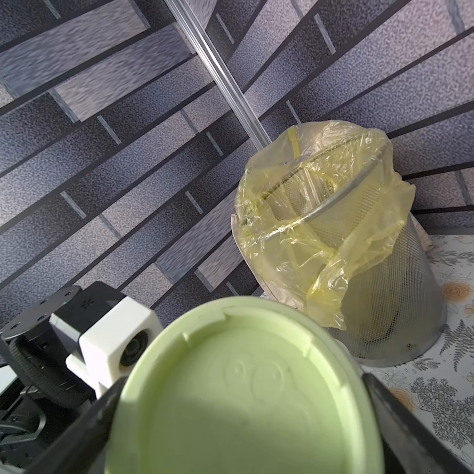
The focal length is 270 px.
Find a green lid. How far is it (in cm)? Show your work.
Position in the image: (245, 395)
Opposite edges: (125, 385), (363, 385)
Size in pixels = 363 - 125 = 238 px
Physical size ≈ 7.6 cm
Depth = focal length × physical size / size in pixels = 270 × 7.6 / 238 = 8.6 cm
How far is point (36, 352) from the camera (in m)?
0.19
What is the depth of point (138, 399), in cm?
8.3
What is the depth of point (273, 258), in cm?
33.1
